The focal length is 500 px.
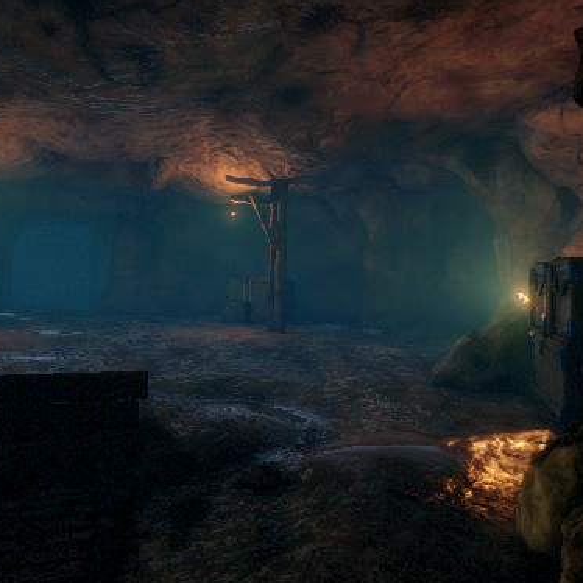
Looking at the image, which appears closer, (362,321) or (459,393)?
(459,393)

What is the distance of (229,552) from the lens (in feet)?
8.98

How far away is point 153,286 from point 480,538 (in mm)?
20892

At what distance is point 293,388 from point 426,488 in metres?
3.86

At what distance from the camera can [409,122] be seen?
10921 mm

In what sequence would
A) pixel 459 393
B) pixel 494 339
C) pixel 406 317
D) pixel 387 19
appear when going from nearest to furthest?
pixel 387 19, pixel 459 393, pixel 494 339, pixel 406 317

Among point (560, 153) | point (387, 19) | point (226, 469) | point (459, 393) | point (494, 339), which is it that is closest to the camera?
point (226, 469)

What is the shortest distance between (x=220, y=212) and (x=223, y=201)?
4040 mm

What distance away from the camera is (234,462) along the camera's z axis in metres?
4.14

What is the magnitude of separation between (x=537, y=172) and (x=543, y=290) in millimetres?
6235

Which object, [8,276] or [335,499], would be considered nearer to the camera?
[335,499]

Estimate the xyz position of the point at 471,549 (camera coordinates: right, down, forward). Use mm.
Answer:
(981, 1399, 2750)

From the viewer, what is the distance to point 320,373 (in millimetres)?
8548

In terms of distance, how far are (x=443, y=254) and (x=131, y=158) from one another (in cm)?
1133

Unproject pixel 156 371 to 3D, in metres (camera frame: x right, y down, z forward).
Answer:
(-2.20, 1.31, 8.30)

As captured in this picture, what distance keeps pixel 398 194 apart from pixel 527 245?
19.3 feet

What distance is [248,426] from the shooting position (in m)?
4.87

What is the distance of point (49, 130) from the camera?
12.6 metres

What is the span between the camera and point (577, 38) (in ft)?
5.23

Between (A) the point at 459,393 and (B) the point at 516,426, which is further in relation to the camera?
(A) the point at 459,393

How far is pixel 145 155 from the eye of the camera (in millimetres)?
14296

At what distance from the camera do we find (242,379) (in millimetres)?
7411

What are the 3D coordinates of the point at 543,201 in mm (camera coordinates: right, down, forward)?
(5954, -2116, 11580)
